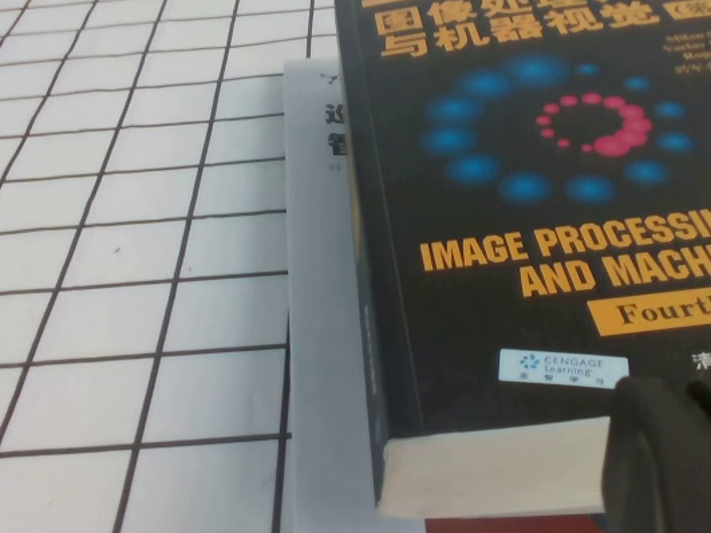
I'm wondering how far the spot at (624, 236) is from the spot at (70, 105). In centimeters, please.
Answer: 34.1 cm.
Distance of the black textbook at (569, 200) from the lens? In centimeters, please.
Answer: 24.4 cm.
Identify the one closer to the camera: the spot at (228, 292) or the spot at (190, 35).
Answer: The spot at (228, 292).
